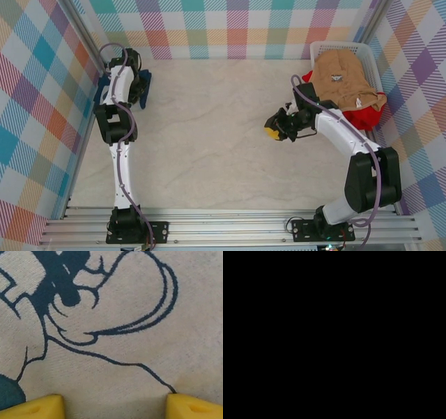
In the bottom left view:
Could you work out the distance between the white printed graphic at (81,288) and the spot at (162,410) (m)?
Estimated: 0.044 m.
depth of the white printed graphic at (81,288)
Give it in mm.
That's 78 mm.
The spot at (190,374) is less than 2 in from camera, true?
No
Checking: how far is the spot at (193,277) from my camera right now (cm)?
Somewhere near 7.7 cm.
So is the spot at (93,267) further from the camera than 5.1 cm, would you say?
Yes
